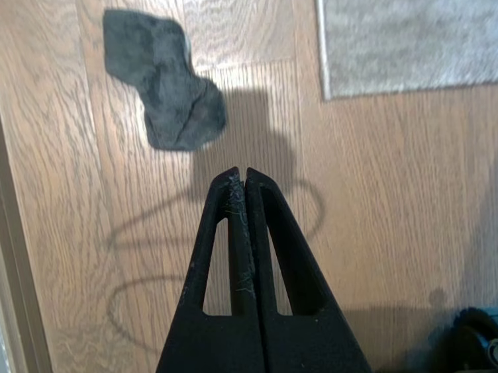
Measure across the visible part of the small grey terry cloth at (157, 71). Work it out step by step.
Real span ≈ 17.5 cm
Opposite edges: (121, 10), (202, 145)
Apparent span = √((202 - 121)² + (145 - 10)²) = 157 px
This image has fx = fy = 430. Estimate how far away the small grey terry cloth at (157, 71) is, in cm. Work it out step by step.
Distance = focal length × real span / apparent span = 430 × 17.5 / 157 = 47.9 cm
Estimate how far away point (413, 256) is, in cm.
57.1
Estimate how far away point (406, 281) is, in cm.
57.9
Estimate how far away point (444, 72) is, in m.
0.509
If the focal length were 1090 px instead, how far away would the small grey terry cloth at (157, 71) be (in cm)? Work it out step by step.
Distance = focal length × real span / apparent span = 1090 × 17.5 / 157 = 121.5 cm
